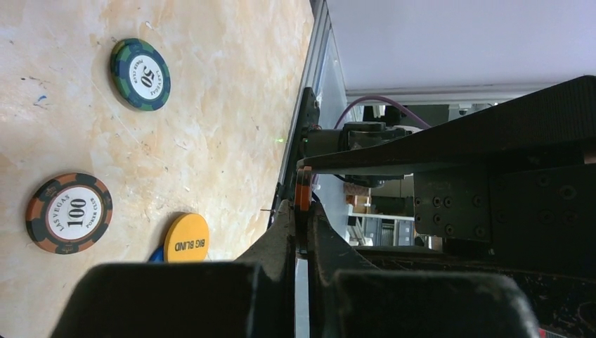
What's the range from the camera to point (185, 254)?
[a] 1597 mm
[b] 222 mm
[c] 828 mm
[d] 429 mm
b
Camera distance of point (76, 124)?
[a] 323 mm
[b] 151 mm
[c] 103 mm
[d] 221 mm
b
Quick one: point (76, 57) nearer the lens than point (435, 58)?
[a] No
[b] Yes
b
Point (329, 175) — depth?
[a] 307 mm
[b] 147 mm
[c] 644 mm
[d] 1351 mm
c
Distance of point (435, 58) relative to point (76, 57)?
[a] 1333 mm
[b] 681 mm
b
